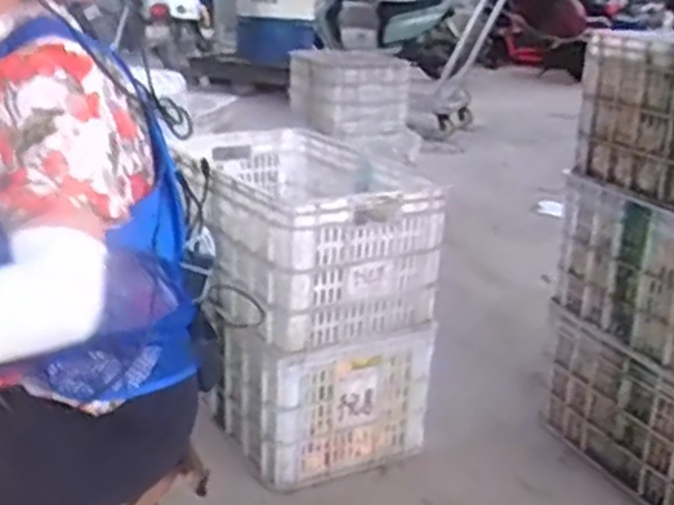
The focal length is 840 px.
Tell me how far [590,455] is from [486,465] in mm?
252

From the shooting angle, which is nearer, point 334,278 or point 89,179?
point 89,179

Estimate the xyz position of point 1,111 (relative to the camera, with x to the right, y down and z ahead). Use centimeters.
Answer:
(-36.1, -15.2, 90.6)

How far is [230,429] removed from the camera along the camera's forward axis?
1719 mm

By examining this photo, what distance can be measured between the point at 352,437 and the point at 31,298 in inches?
34.53

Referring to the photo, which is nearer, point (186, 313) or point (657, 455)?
point (186, 313)

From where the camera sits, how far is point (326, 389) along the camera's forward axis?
153.7 centimetres

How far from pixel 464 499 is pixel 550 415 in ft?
1.145

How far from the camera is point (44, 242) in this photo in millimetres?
842

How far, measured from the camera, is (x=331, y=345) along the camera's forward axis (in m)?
1.490

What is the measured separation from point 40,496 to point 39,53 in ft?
1.768

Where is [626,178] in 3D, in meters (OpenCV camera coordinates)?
(0.550, -0.140, 1.589)

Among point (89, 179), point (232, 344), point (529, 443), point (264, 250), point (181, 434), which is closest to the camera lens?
point (89, 179)

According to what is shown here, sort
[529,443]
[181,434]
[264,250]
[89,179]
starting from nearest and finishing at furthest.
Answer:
[89,179] → [181,434] → [264,250] → [529,443]

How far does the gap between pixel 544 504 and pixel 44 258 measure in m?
1.059

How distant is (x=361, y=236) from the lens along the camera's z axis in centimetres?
146.4

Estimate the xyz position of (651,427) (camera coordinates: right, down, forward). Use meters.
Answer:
(0.572, 0.318, 1.526)

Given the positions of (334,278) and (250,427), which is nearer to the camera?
(334,278)

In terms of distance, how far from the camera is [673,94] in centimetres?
151.8

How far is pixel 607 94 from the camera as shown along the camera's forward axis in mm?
1666

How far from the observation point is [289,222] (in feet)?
4.593

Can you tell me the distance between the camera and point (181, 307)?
1143 millimetres

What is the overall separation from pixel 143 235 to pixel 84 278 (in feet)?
0.545
